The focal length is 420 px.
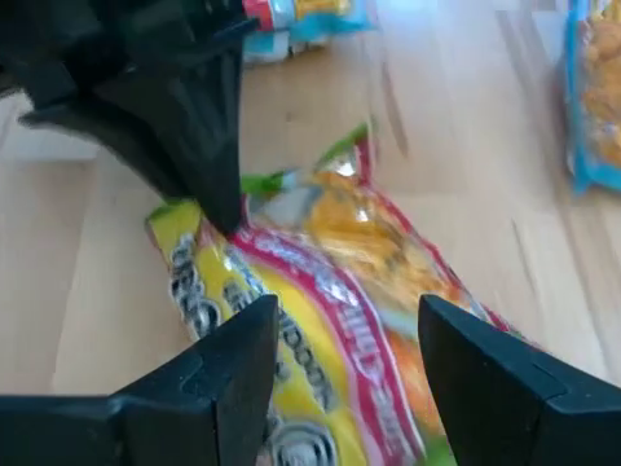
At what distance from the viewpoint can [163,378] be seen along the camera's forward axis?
63 millimetres

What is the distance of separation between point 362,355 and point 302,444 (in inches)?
1.39

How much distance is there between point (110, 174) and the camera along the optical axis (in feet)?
0.677

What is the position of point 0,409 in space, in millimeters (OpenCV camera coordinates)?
(-26, 15, 35)

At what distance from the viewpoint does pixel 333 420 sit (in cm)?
13.9

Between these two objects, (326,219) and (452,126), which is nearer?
(326,219)

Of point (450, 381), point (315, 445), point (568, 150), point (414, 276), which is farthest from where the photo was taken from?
point (568, 150)

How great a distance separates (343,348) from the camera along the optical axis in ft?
0.477

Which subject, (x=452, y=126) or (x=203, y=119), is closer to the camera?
(x=203, y=119)

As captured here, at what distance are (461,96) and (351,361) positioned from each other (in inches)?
7.14

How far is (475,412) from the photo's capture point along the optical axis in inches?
2.99

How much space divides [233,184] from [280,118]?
0.081 m

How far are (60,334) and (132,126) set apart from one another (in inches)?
3.71

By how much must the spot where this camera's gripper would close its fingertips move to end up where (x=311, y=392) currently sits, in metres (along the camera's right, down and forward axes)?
(-0.009, 0.034, 0.032)

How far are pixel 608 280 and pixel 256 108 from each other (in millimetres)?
203

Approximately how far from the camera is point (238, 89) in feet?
0.518

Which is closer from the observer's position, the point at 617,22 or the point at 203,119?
the point at 203,119

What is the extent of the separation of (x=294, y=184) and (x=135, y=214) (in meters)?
0.080

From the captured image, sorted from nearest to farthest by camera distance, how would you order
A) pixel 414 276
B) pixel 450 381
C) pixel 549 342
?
1. pixel 450 381
2. pixel 414 276
3. pixel 549 342

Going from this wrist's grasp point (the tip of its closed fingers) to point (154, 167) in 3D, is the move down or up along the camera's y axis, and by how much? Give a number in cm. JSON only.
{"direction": "up", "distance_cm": 4.5}

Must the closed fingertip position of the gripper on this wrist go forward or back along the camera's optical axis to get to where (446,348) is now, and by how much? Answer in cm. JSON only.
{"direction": "back", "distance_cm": 2.2}

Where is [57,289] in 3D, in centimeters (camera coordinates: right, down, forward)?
(-11.1, 2.5, 18.1)

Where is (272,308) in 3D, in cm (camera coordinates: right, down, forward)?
(-0.9, 1.7, 9.7)

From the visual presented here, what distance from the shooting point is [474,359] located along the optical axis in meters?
0.076

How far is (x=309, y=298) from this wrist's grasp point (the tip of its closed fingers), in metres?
0.044

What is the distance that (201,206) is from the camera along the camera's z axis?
0.543 feet

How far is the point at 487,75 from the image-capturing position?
26.0 cm
